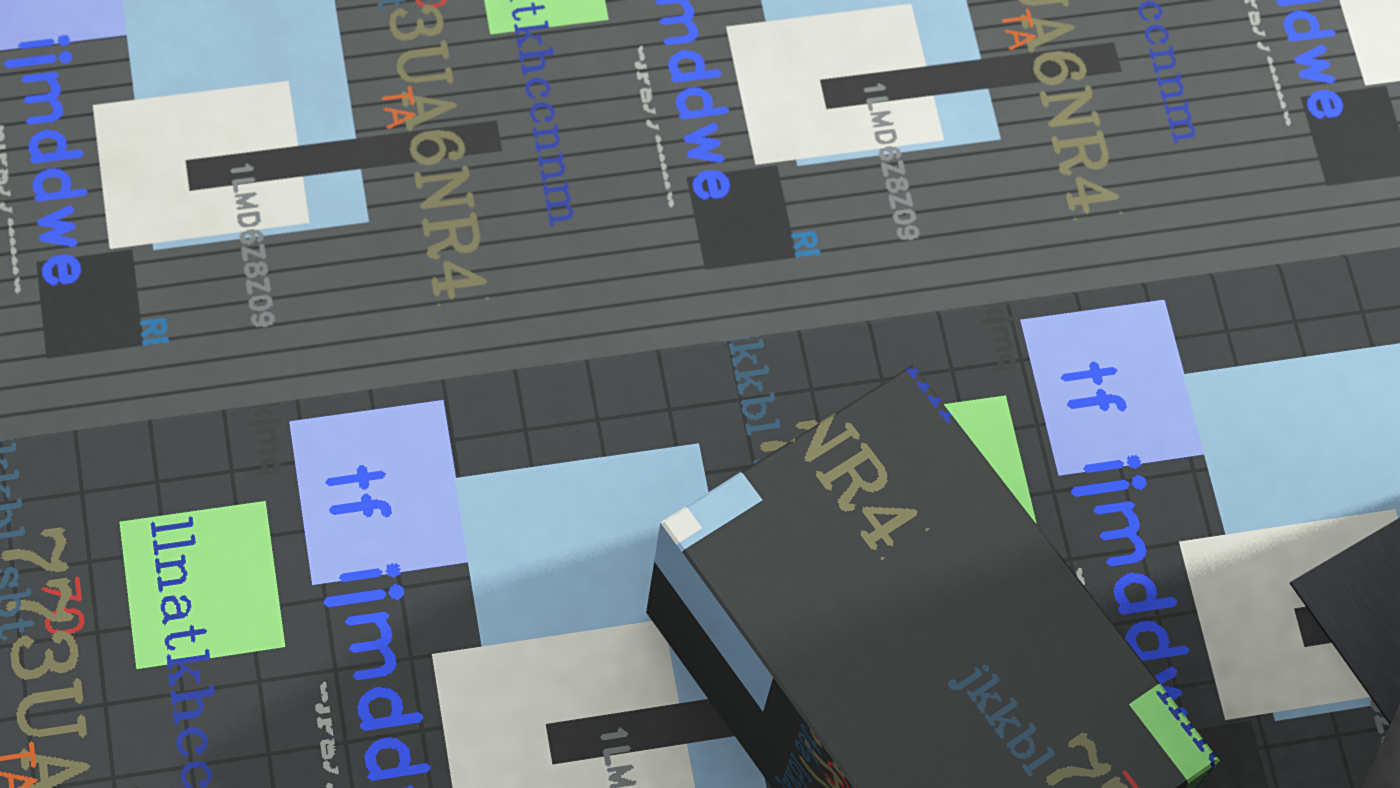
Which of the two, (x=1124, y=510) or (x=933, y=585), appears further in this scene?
(x=1124, y=510)

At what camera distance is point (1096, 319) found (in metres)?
0.843

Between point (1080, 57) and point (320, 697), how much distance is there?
37.67 inches

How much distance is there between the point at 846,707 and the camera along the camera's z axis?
2.365 feet

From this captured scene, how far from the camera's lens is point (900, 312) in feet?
5.188

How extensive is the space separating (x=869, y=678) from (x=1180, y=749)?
76mm

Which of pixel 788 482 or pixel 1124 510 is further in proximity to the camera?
pixel 1124 510

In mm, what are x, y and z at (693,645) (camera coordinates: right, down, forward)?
(-2, 64, 773)

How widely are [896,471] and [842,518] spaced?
19 mm

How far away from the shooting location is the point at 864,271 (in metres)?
1.589

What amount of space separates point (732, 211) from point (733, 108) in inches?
2.45

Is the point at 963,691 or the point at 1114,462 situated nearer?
the point at 963,691

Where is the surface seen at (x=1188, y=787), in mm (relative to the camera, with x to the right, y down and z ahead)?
(118, 95, 728)

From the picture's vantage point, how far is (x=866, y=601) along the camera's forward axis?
2.402 feet

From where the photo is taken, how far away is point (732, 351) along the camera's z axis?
83.1 centimetres

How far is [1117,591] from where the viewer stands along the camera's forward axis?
811 millimetres

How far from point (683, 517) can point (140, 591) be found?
154 millimetres

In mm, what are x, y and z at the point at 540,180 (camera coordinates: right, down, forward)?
(-84, -113, 1598)

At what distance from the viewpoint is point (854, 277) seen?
5.209ft

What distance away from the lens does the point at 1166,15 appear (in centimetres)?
166.5

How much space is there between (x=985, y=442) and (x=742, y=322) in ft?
2.464
